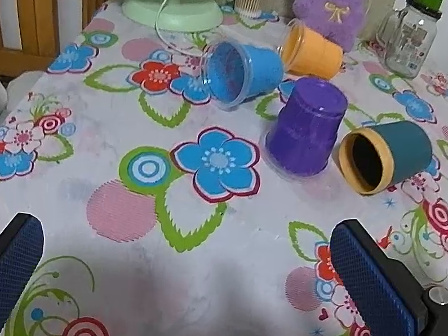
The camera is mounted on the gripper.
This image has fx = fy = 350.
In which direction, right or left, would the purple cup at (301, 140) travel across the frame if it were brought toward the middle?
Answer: left
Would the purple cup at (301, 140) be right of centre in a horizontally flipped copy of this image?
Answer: no
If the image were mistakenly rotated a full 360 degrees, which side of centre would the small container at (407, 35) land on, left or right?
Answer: right
